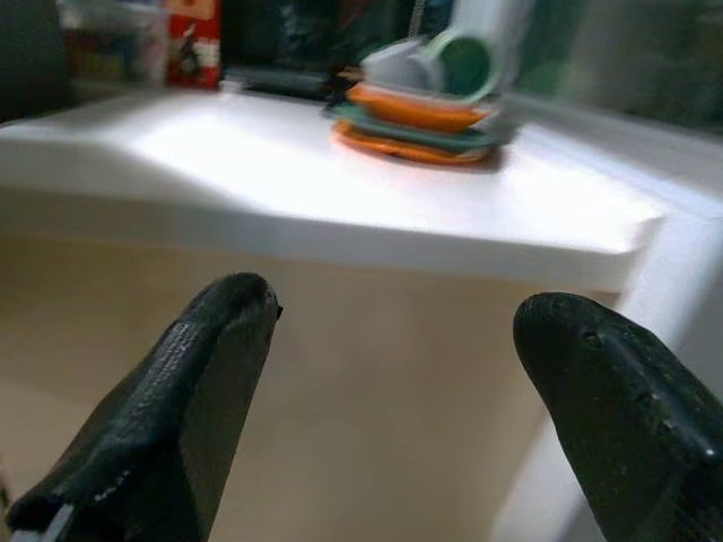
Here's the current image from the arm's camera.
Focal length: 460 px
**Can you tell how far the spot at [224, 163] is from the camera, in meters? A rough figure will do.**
About 0.39 m from the camera.

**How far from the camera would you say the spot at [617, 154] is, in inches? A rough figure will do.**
That's 18 in.

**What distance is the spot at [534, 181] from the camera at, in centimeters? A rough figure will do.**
I'd say 50 cm.

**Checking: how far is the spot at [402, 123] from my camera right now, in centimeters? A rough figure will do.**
Looks like 53 cm.

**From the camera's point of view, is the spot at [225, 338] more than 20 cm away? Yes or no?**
no

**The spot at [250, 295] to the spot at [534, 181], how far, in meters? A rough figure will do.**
About 0.47 m apart.

